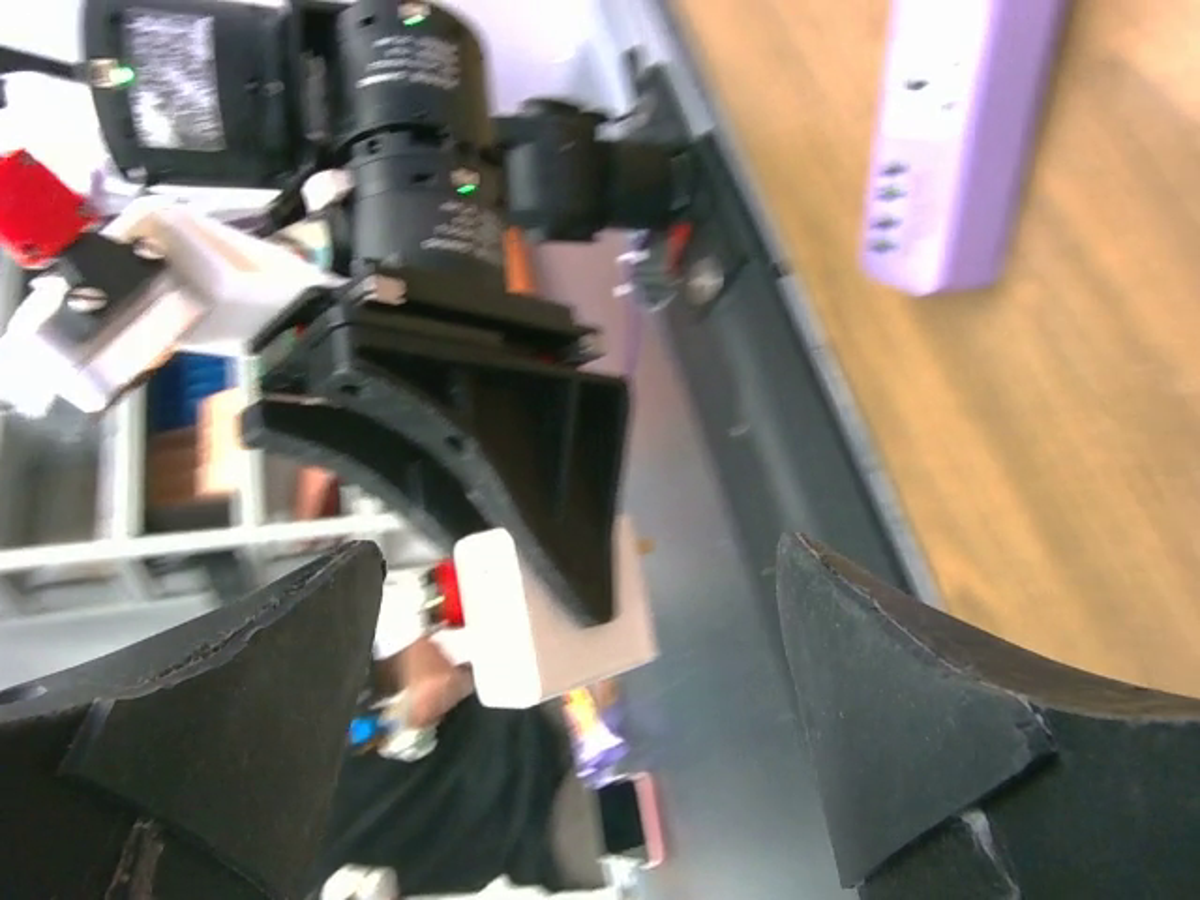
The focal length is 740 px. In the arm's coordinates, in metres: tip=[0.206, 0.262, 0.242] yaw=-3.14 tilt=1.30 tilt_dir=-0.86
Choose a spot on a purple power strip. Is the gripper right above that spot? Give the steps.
Purple power strip: at (968, 66)
Where the gripper would land: right of the picture
Error right in the picture ≈ -0.059 m
Error up in the picture ≈ 0.149 m
Picture right, in the arm's axes = (cos(yaw), sin(yaw)) = (cos(-3.14), sin(-3.14)) = (-1.000, -0.002)
Picture up, in the arm's axes = (-sin(yaw), cos(yaw)) = (0.002, -1.000)
Move = error right × picture right + error up × picture up = -0.059 × (-1.000, -0.002) + 0.149 × (0.002, -1.000) = (0.059, -0.149) m
Target = tip + move = (0.206, 0.262) + (0.059, -0.149) = (0.265, 0.113) m
Distance to move = √(0.059² + (-0.149)²) = 0.160 m
Lined up (within 0.02 m)? 0.160 ≥ 0.02, so no
